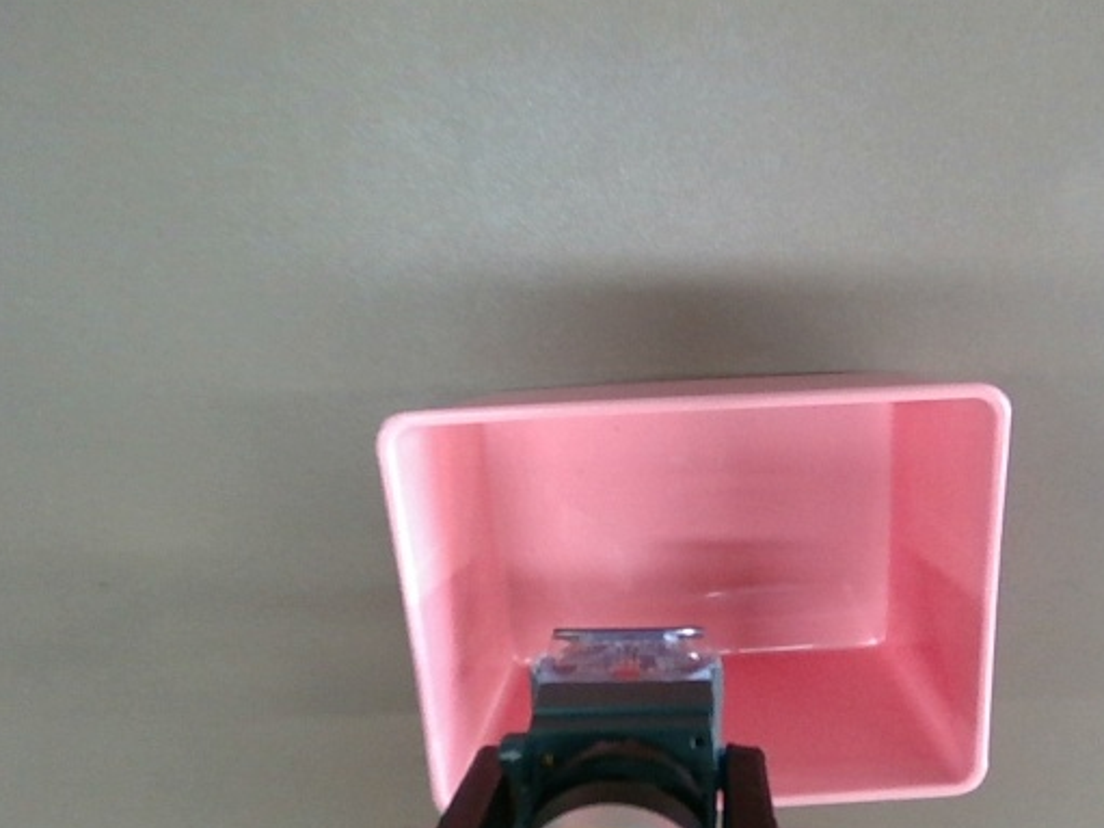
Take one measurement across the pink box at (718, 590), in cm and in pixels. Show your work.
Actual size: about 14.3 cm
Opposite edges: (402, 594), (994, 588)
Size in the image = sqrt((994 - 402)^2 + (594 - 588)^2) = 592 px
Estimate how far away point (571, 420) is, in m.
0.26
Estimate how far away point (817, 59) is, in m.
0.23
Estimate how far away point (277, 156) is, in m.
0.24
